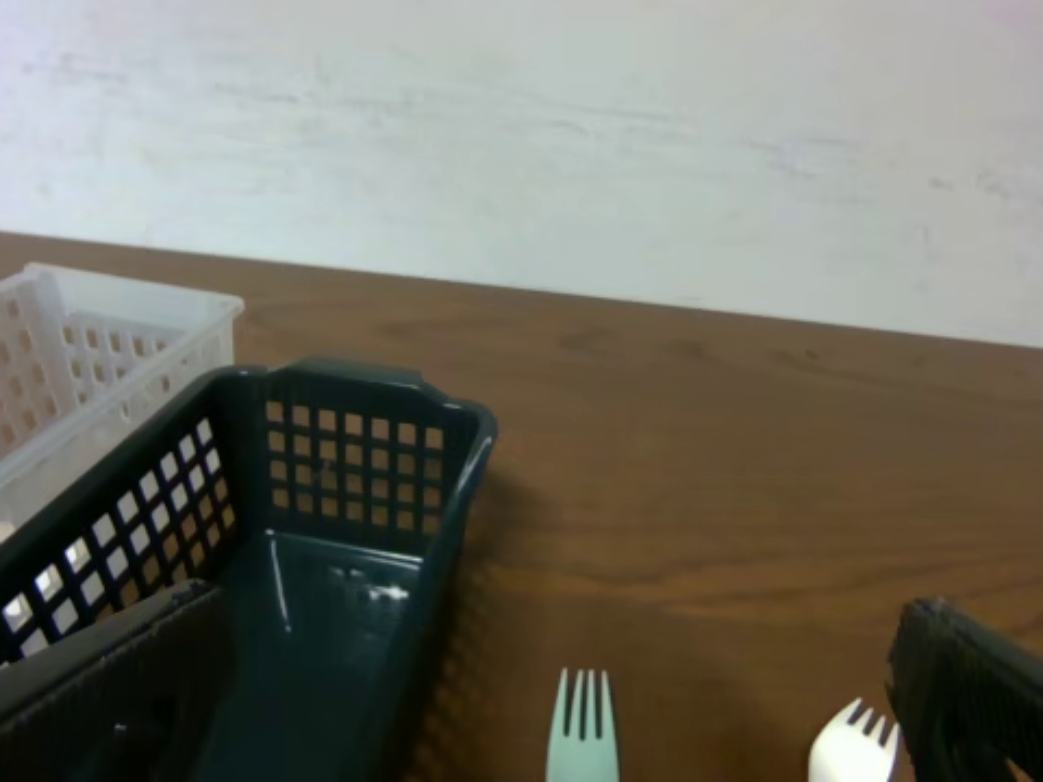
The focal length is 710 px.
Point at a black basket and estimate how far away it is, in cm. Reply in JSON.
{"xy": [285, 492], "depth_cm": 33.1}
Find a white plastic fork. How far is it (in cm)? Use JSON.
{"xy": [574, 748], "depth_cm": 25.5}
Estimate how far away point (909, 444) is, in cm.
46.4
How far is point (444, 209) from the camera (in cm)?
58.5
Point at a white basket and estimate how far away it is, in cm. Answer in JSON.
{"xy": [20, 379], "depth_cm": 35.7}
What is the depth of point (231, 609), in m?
0.30
